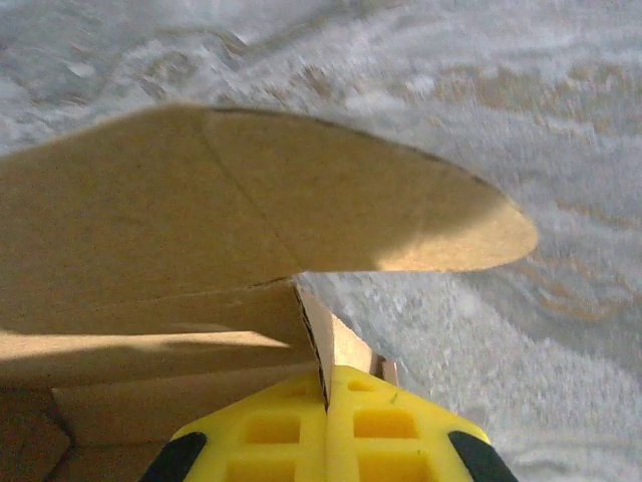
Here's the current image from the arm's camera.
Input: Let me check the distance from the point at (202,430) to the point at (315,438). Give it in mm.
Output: ~19 millimetres
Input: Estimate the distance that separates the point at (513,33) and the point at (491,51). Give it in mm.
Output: It's about 16 millimetres.
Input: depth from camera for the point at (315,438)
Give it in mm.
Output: About 62 millimetres from the camera.
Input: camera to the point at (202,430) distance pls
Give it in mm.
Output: The depth is 65 millimetres.
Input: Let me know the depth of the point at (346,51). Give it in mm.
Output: Somewhere near 262 millimetres.
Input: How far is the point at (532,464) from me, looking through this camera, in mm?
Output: The point at (532,464) sits about 179 millimetres away.
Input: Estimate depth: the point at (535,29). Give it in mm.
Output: Roughly 228 millimetres.
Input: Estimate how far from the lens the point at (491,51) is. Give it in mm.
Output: About 232 millimetres.
